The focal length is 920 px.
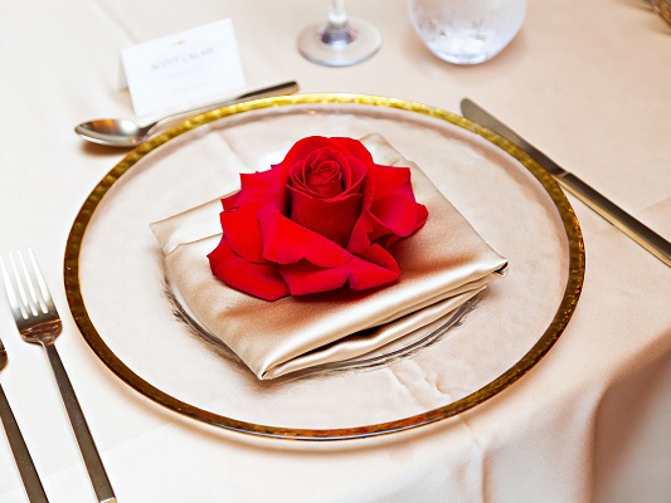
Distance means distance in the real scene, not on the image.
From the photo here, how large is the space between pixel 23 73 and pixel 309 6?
0.33m

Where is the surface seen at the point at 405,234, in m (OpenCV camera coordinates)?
(0.05, -0.01, 0.65)

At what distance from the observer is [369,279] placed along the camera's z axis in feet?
2.05

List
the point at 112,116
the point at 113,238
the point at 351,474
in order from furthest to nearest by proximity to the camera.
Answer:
the point at 112,116, the point at 113,238, the point at 351,474

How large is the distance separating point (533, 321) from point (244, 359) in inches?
7.9

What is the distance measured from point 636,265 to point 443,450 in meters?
0.24

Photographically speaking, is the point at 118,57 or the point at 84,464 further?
the point at 118,57

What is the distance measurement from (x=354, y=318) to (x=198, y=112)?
366mm

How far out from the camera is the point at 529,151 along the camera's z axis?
0.83 metres

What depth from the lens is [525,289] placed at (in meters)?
0.67

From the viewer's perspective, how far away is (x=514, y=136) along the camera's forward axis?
85 centimetres

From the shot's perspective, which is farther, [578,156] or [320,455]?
[578,156]

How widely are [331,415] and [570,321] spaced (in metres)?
0.21

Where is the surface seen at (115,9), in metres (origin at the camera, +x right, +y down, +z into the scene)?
(-0.26, -0.28, 1.06)

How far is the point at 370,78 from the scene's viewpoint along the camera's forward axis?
96 cm

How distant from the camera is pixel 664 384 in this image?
713 mm

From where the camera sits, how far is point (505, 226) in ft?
2.37

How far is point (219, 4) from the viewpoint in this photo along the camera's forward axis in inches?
42.2

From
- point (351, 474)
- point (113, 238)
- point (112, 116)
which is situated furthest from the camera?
point (112, 116)

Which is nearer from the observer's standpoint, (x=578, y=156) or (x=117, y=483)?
(x=117, y=483)

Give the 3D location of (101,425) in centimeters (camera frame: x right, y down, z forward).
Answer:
(-16, 12, 64)

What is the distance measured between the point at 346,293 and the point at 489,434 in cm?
14

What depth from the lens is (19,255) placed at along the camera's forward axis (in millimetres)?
757
